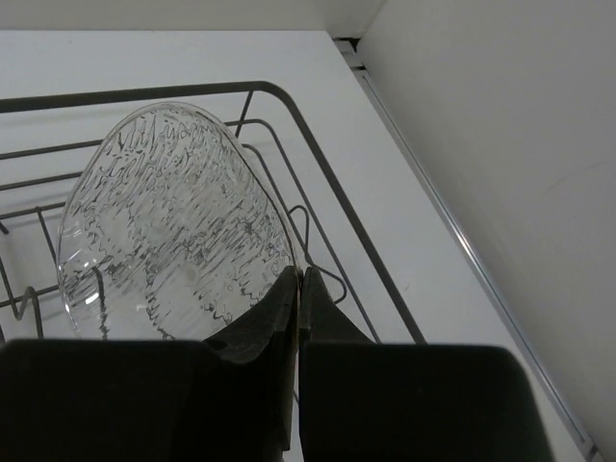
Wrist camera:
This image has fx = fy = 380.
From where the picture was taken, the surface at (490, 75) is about 469 millimeters away.
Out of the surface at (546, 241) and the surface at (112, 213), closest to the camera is the surface at (112, 213).
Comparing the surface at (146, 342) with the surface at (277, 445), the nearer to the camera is the surface at (146, 342).
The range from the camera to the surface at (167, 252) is 178 millimeters.
